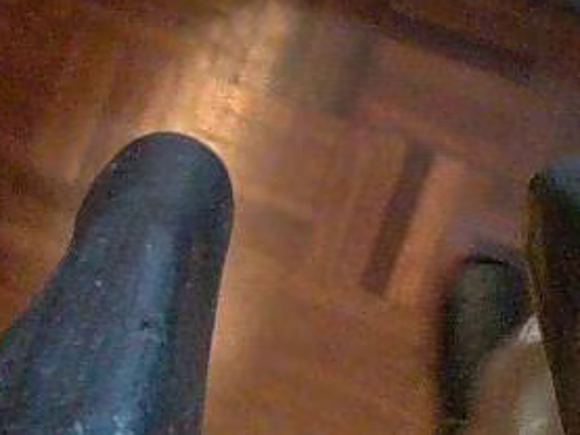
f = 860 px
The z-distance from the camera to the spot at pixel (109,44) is sixty-nine centimetres.
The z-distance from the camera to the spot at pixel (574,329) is nine centimetres.
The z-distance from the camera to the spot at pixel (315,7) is sixty-seven centimetres.
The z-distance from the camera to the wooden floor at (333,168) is sixty-eight centimetres.
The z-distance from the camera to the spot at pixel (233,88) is sixty-eight centimetres.
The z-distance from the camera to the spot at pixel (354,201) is sixty-eight centimetres.
